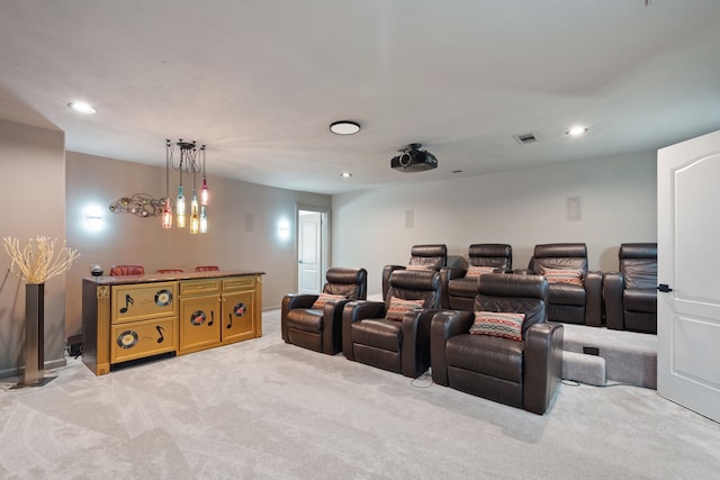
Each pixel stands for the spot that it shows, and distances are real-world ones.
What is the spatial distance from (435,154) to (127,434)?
431cm

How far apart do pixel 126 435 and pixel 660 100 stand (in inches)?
194

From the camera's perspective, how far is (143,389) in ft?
9.93

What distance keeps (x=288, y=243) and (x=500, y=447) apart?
568cm

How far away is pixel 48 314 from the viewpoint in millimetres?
3562

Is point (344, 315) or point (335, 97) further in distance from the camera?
point (344, 315)

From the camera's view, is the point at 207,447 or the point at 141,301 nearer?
the point at 207,447

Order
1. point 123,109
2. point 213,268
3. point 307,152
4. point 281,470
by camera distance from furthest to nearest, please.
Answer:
1. point 213,268
2. point 307,152
3. point 123,109
4. point 281,470

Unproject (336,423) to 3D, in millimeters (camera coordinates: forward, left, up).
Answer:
(2455, 168, -1336)

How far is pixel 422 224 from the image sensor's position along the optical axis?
6.75m

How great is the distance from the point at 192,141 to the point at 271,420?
10.5 feet

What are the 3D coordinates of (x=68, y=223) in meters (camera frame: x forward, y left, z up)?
(4.42, 3.83, 0.22)

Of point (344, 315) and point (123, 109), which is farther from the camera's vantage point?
point (344, 315)

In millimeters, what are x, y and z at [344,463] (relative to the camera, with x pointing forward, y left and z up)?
(2008, 91, -1334)

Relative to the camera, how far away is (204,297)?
419 centimetres

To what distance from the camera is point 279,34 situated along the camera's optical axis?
1.99m

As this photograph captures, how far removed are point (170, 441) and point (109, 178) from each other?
4.07 metres

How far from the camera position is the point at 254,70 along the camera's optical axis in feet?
7.86

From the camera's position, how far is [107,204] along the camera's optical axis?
475 cm

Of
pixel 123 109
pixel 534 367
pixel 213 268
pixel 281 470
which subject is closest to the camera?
pixel 281 470

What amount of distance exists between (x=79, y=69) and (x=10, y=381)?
3.01 meters

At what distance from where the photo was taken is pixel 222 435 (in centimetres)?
229

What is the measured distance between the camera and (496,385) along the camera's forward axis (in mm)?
2752
